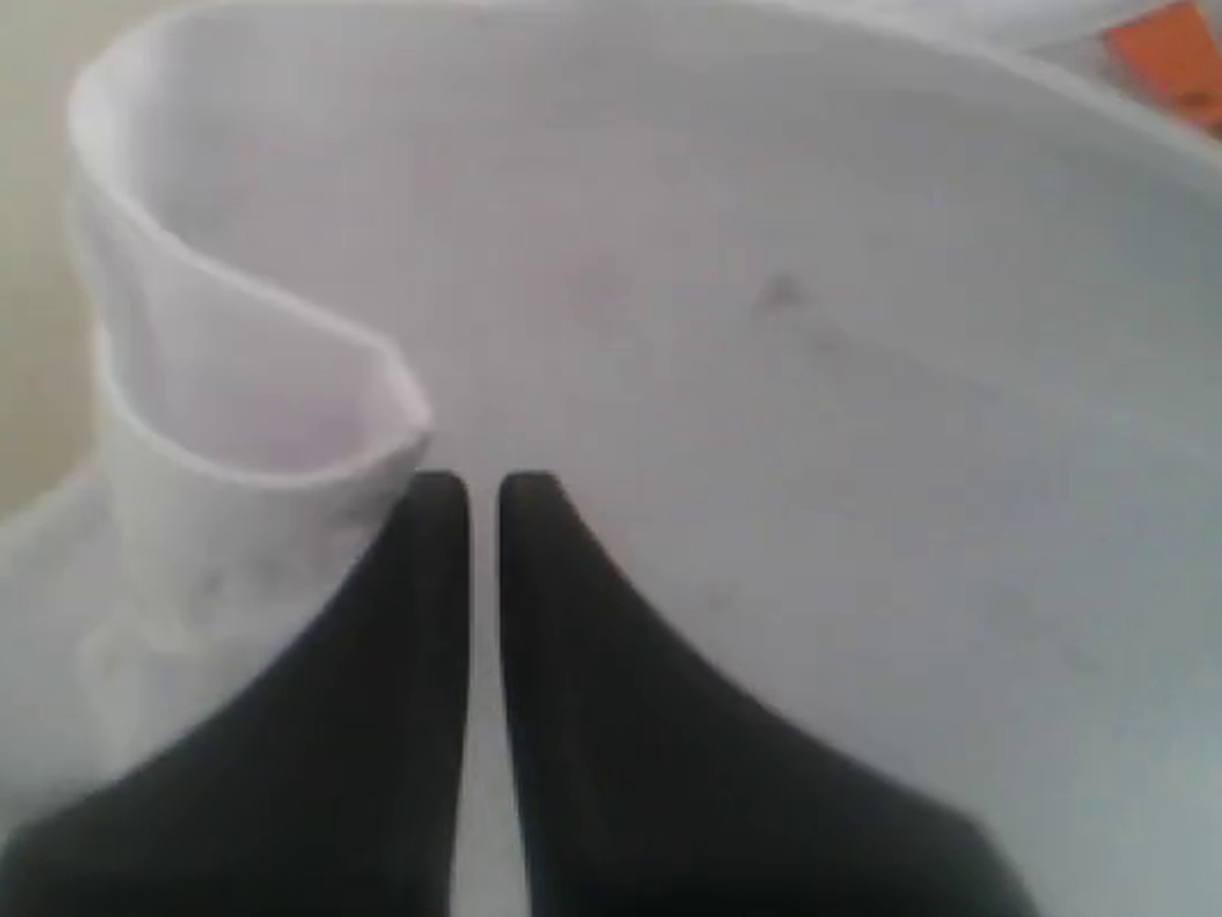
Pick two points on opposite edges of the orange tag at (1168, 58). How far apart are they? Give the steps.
Actual size ≈ 1.6 cm
Edge pixels: (1148, 15), (1200, 125)
Size in pixels = √((1200 - 1148)² + (125 - 15)²) = 122 px
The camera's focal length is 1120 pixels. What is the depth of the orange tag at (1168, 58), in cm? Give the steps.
Depth = focal length · actual size / size in pixels = 1120 · 1.6 / 122 = 14.7 cm
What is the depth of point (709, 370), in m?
0.161
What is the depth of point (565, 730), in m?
0.075
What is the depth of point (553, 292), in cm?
16.0
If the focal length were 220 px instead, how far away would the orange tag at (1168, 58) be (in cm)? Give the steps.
Depth = focal length · actual size / size in pixels = 220 · 1.6 / 122 = 2.9 cm
